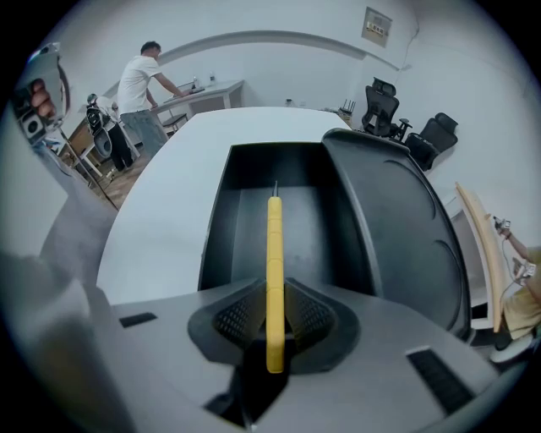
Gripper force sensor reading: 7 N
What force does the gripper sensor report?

7 N

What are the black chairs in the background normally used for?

They are normally used for sitting, typically at a desk.

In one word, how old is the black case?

Unknown

At what distance from the camera does the point located at (275, 246) appear? Use centimeters. Just the number.

10.6

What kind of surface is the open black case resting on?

A white tabletop

